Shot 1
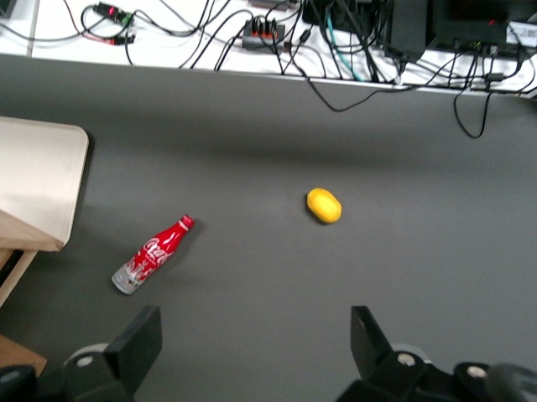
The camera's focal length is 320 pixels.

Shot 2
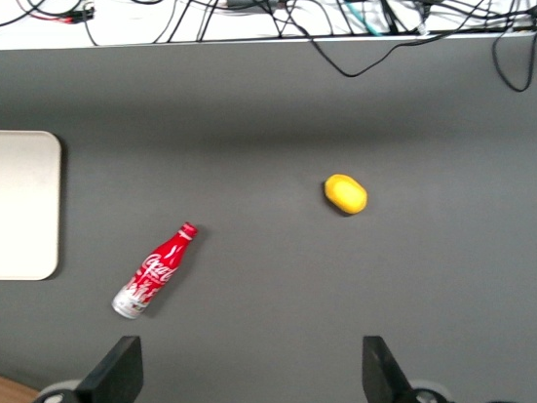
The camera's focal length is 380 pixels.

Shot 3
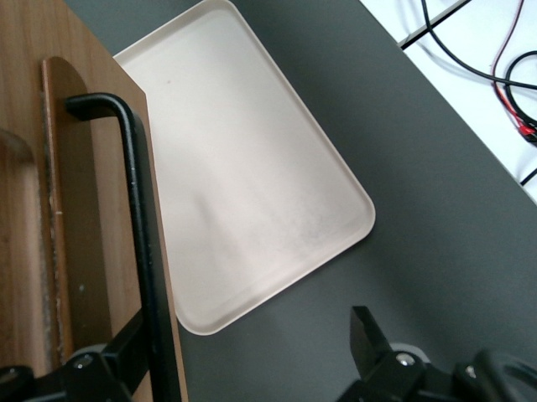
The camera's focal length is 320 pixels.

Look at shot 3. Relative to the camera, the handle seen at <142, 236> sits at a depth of 13cm.
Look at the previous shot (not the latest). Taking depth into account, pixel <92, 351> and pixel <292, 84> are 62cm apart.
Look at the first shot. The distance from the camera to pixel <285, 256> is 70cm.
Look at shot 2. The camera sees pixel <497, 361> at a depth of 69cm.
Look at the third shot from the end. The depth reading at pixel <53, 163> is 70cm.
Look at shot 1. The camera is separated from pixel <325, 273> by 70cm.
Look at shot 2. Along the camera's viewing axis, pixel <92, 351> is 67cm out.
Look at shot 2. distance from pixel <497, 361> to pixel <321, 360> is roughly 34cm
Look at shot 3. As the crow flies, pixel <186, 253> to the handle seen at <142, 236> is 29cm.
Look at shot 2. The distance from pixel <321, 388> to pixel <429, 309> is 25cm.
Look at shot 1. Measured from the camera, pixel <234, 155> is 72cm away.
